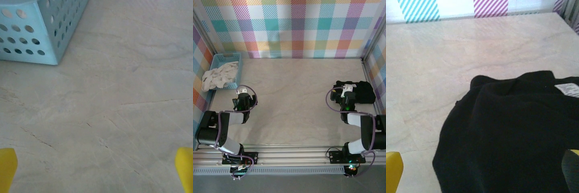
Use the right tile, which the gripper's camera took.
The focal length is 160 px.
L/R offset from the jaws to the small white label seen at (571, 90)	right 10.7 cm
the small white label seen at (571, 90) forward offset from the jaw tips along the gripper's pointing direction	10.8 cm
